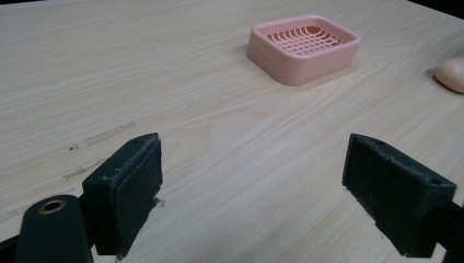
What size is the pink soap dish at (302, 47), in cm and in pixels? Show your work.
True span ≈ 13.0 cm
Edge pixels: (250, 59), (361, 40)
Apparent span = √((361 - 250)² + (59 - 40)²) = 113 px
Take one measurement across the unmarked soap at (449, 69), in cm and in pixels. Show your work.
True span ≈ 3.6 cm
Edge pixels: (449, 59), (449, 88)
Apparent span = 88 - 59 = 29 px
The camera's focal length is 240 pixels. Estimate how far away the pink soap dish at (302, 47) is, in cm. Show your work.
Depth = focal length × true span / apparent span = 240 × 13.0 / 113 = 27.6 cm
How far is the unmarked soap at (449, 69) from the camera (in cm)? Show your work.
Depth = focal length × true span / apparent span = 240 × 3.6 / 29 = 29.8 cm
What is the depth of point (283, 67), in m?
0.249
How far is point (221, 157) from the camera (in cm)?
18.6
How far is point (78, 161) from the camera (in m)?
0.171
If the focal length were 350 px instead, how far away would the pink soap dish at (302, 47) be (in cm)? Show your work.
Depth = focal length × true span / apparent span = 350 × 13.0 / 113 = 40.3 cm
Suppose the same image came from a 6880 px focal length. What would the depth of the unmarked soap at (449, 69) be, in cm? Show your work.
Depth = focal length × true span / apparent span = 6880 × 3.6 / 29 = 854.1 cm
